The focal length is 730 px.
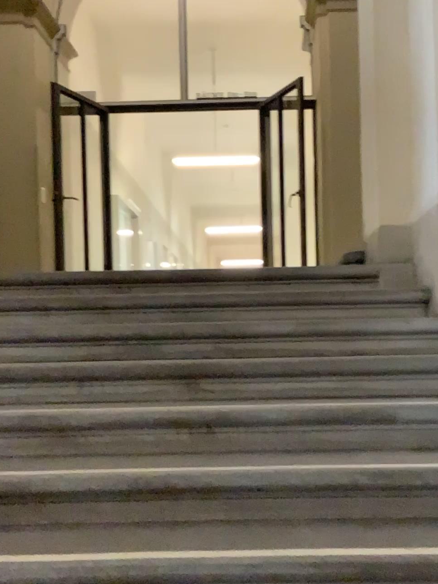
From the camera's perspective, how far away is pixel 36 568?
1689 mm

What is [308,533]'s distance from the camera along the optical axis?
1.79 metres

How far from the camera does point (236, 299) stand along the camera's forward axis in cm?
331

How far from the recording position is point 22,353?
280cm

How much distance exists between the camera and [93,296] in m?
3.39

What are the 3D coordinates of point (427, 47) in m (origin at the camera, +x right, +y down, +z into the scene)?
(0.90, -1.05, 3.19)

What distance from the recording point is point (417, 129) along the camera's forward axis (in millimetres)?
3339

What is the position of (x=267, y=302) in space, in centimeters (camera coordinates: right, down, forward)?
(22, 5, 326)

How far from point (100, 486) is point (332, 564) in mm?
734

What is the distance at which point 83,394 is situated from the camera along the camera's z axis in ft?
8.32

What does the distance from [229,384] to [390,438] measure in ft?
2.03

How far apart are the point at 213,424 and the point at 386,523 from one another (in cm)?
68

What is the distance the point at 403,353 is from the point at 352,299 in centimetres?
62

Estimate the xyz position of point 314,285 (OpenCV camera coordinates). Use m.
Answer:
(0.46, -0.03, 3.49)

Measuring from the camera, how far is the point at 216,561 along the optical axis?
1.67 meters

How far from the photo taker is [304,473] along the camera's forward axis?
203cm
